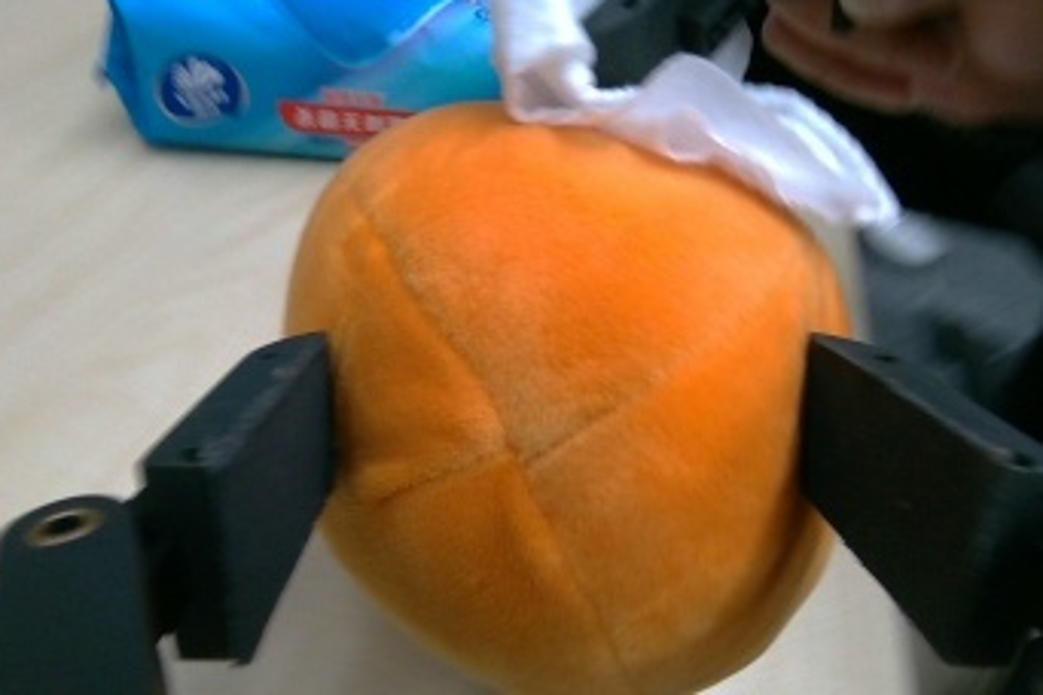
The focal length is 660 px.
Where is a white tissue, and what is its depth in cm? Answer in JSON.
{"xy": [718, 123], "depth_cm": 10.1}
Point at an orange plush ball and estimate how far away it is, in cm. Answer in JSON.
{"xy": [565, 297], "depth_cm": 7.8}
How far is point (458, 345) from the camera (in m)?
0.079
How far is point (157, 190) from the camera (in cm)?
27.4
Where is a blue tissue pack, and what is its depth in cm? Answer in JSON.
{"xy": [275, 59], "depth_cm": 26.8}
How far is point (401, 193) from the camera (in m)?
0.086
